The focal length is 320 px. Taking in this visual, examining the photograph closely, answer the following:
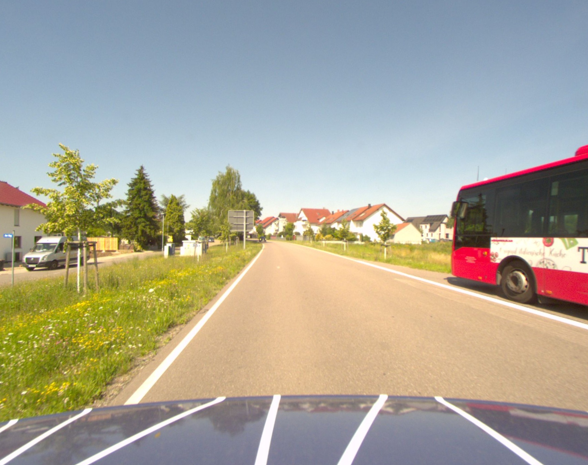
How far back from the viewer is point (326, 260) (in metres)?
20.4

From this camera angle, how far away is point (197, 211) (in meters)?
22.5

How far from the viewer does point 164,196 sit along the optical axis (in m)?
71.8

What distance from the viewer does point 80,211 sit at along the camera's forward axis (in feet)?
26.4

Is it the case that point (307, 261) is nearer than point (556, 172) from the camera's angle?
No

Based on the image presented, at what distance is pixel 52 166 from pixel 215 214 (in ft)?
186

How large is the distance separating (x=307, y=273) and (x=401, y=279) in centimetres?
379

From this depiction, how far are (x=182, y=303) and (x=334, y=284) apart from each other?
5200 mm

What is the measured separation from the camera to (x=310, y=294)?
8759 millimetres

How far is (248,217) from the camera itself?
1475 inches

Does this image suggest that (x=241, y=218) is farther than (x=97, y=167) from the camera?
Yes

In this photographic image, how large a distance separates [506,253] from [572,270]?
5.39 feet

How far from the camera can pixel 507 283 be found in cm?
756

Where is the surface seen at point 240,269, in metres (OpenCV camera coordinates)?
(-2.69, 1.81, 15.25)

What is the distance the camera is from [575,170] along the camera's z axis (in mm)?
6082

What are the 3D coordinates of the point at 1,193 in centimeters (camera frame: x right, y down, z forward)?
(-2679, -353, 2738)

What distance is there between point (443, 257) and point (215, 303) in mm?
45423

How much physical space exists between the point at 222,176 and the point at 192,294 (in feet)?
185

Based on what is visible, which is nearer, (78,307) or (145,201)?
(78,307)

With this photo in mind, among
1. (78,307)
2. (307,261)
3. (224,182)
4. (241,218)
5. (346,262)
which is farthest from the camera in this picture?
(224,182)

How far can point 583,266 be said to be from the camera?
18.7 feet

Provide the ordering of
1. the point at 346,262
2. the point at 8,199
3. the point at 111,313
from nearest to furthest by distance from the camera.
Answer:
the point at 111,313, the point at 346,262, the point at 8,199

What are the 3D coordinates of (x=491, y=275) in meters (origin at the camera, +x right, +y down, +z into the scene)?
(4.80, 1.06, 7.97)
